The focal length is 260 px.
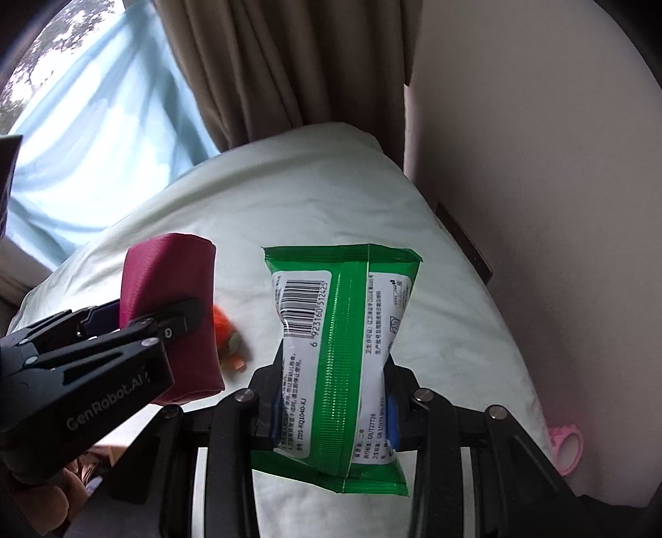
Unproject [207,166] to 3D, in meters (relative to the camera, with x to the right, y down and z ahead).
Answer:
(-0.291, -0.273, 0.497)

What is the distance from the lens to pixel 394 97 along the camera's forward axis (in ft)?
1.649

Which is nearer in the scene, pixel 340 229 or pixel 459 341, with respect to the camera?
pixel 459 341

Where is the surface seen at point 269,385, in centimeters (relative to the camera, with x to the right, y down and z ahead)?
(-2.3, 3.7, 8.6)

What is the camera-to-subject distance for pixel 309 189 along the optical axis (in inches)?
17.43

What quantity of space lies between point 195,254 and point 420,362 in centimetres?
26.6

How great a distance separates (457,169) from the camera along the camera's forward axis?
46.8 cm

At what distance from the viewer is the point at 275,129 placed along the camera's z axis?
0.540m

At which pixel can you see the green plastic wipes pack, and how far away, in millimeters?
(344, 356), 95 millimeters

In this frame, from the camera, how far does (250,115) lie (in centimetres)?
47.7

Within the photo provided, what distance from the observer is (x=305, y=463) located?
0.079 meters

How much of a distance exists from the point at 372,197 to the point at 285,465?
41.0 centimetres

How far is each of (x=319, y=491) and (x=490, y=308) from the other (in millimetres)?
320

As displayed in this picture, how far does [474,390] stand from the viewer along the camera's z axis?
25.5 centimetres

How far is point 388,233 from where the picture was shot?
0.377 metres

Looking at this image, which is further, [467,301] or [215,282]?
[215,282]

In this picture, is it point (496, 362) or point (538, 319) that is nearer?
point (496, 362)

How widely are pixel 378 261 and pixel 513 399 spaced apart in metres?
0.289
